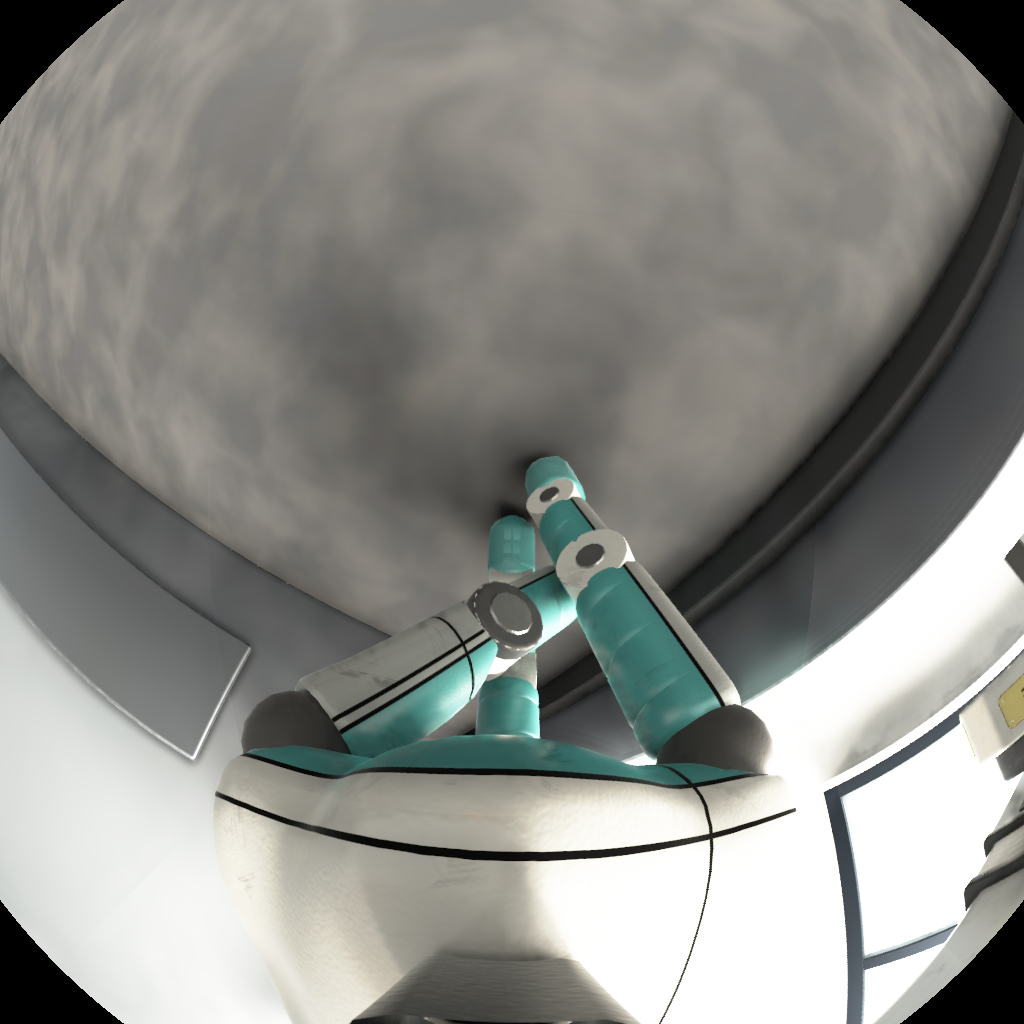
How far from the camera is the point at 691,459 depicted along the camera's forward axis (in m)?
0.14

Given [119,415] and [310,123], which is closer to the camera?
[310,123]

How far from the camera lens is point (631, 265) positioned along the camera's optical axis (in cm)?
10.0

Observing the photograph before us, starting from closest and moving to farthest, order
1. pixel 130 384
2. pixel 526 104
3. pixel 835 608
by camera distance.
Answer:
pixel 526 104, pixel 835 608, pixel 130 384

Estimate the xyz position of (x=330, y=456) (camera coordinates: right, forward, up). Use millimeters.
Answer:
(-77, 150, 23)

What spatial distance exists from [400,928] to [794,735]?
9.151ft

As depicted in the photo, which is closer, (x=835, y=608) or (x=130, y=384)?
(x=835, y=608)

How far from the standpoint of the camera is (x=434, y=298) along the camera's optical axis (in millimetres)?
112

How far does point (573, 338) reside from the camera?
0.12 meters

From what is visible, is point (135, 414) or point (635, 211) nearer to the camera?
point (635, 211)

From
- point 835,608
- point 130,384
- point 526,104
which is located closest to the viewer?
point 526,104

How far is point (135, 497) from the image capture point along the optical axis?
16.4 centimetres

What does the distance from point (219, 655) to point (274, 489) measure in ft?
0.29

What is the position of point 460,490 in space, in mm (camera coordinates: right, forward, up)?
(-21, 155, 9)

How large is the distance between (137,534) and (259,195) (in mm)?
195

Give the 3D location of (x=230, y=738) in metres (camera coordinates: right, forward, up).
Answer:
(-0.131, 0.125, -0.105)

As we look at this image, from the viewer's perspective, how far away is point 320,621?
0.20m

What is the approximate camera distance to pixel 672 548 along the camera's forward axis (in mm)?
163

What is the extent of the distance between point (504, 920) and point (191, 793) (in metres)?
0.19

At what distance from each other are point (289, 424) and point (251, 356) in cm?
3.4

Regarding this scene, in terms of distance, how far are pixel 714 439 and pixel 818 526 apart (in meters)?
0.06

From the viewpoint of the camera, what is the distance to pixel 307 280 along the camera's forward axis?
0.353 ft

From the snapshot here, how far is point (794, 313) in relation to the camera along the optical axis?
0.10 m
